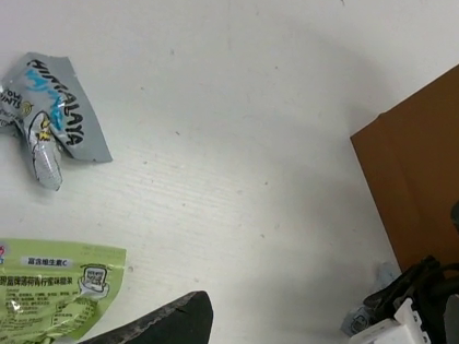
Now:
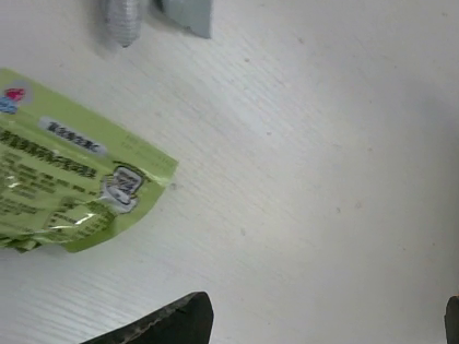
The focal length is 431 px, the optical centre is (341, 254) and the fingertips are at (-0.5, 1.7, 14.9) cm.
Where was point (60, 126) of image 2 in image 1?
[36, 258]
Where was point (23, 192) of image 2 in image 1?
[28, 311]
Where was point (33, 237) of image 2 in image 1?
[47, 335]
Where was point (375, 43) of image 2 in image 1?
[233, 110]
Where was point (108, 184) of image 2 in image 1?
[83, 282]
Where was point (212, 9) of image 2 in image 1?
[106, 141]
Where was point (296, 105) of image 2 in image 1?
[195, 177]
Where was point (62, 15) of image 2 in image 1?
[8, 189]
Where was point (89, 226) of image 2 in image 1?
[81, 315]
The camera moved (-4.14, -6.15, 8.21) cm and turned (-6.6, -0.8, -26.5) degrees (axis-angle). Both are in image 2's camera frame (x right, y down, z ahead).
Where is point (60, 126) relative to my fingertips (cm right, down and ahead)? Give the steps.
Same point in image 1: (36, 258)
Lens distortion: small
With the camera's turn undone = (36, 258) rotated by (6.6, 0.8, 26.5) degrees = (80, 72)
Shift in y = 72 - 126 = -54 px
Pixels from centre = 72 - 254 = -182 px
Depth = (focal length * move down - pixels from centre * move ahead) / shift = (431 * (-6.15) - (-182) * 8.21) / (-54) = (-2650.65 - (-1494.22)) / (-54) = -1156.43 / (-54) = 21.4 cm
Right of the camera ~ -14.1 cm
Down from the camera ~ -6.5 cm
Offset = (right, down, depth) - fingertips = (-14.1, -6.5, 21.4) - (-0.5, 1.7, 14.9) = (-13.6, -8.2, 6.5) cm
Is that point where the fingertips would close? no
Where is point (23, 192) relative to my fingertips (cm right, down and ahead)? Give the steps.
Same point in image 1: (28, 311)
Lens distortion: small
With the camera's turn undone = (28, 311) rotated by (6.6, 0.8, 26.5) degrees = (52, 119)
Shift in y = 119 - 192 = -73 px
Pixels from centre = 119 - 254 = -135 px
Depth = (focal length * move down - pixels from centre * move ahead) / shift = (431 * (-6.15) - (-135) * 8.21) / (-73) = (-2650.65 - (-1108.35)) / (-73) = -1542.3 / (-73) = 21.1 cm
Right of the camera ~ -15.8 cm
Down from the camera ~ -3.1 cm
Offset = (right, down, depth) - fingertips = (-15.8, -3.1, 21.1) - (-0.5, 1.7, 14.9) = (-15.3, -4.8, 6.2) cm
Is that point where the fingertips would close? no
